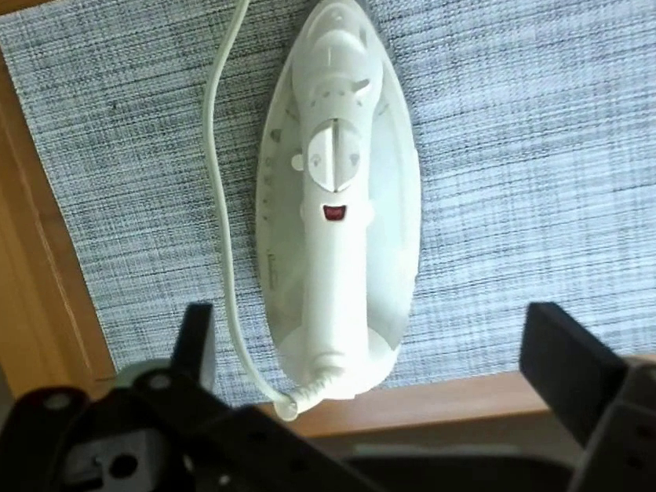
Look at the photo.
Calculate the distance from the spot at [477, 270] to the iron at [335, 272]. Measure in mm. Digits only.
166
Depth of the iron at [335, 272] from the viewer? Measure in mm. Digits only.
309
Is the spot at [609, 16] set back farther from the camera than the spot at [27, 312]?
nope
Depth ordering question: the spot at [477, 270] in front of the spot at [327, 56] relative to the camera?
nope
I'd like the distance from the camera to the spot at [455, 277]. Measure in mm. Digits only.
440
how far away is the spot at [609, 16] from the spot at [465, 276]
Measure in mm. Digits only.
190
